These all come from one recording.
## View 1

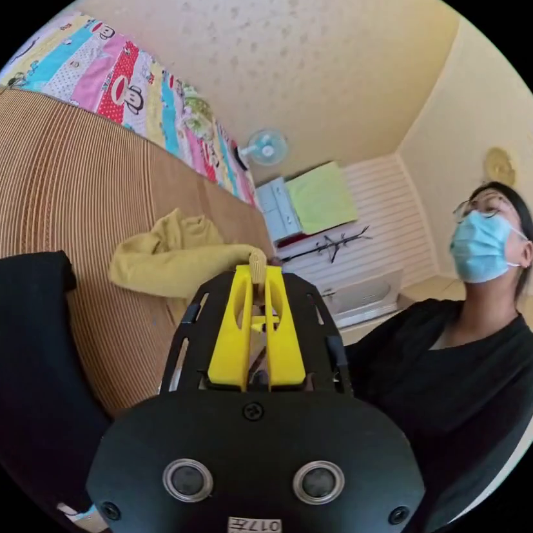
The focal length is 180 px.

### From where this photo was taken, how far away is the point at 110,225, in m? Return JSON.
{"answer_m": 0.32}

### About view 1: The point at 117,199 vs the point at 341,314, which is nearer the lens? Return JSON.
{"answer": "point at 117,199"}

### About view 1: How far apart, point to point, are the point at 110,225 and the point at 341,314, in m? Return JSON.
{"answer_m": 2.91}

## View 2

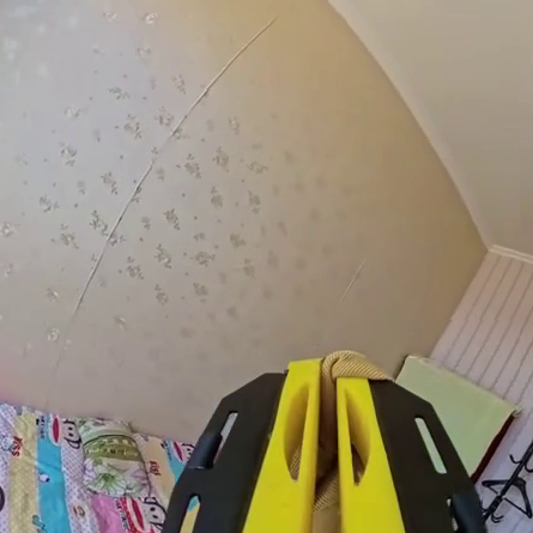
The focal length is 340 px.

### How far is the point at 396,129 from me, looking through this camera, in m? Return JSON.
{"answer_m": 1.88}

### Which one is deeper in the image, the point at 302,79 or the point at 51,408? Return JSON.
{"answer": "point at 302,79"}

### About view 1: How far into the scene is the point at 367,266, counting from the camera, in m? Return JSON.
{"answer_m": 2.55}

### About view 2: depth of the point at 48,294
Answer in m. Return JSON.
{"answer_m": 1.26}

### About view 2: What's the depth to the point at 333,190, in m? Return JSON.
{"answer_m": 1.78}

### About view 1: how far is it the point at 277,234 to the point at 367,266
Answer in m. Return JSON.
{"answer_m": 1.47}

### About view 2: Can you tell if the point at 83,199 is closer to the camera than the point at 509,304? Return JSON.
{"answer": true}

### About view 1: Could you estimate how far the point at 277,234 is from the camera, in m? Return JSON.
{"answer_m": 2.45}

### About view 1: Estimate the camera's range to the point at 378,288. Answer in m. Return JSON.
{"answer_m": 2.20}

